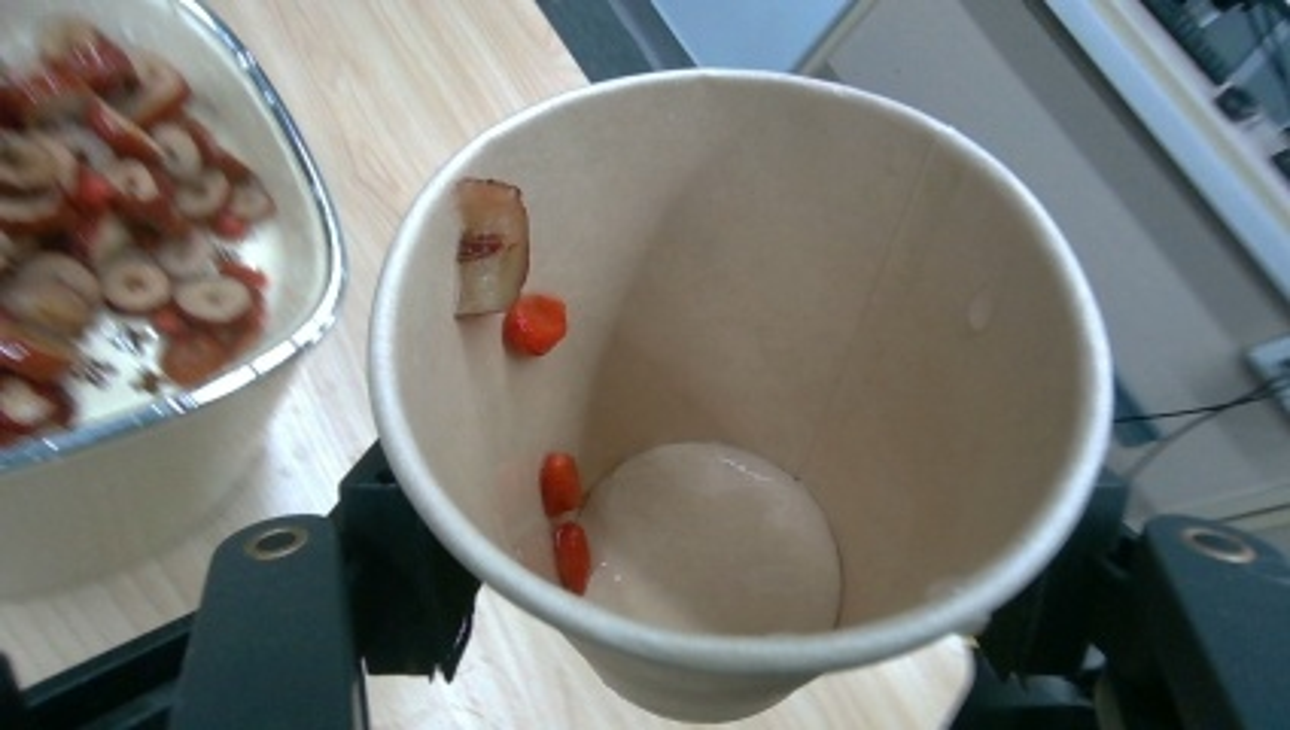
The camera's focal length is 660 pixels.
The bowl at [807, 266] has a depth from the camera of 114 millimeters.
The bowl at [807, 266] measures 73 millimeters across.
